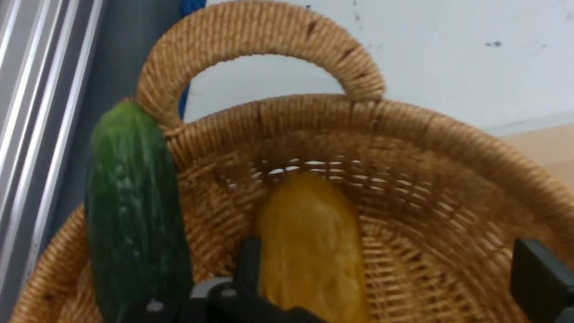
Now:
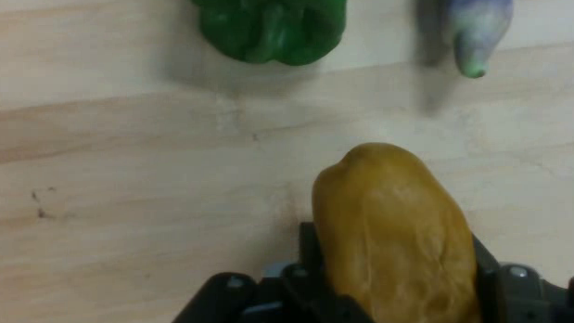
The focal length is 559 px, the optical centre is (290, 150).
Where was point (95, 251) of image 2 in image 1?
out of view
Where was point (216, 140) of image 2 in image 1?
out of view
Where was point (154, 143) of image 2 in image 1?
out of view
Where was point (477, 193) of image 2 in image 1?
out of view
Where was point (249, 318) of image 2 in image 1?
moved
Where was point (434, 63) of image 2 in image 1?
out of view
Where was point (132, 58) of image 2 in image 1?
out of view
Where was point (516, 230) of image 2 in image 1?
out of view
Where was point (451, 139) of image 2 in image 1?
out of view
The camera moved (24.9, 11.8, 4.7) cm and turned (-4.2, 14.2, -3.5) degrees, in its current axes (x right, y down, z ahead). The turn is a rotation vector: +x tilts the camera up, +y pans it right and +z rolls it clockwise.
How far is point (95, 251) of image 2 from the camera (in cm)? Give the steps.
In image 1: out of view, so can't triangulate
Estimated depth ~ 23.1 cm
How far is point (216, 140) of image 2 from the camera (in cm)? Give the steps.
In image 1: out of view, so can't triangulate
Estimated depth ~ 24.6 cm
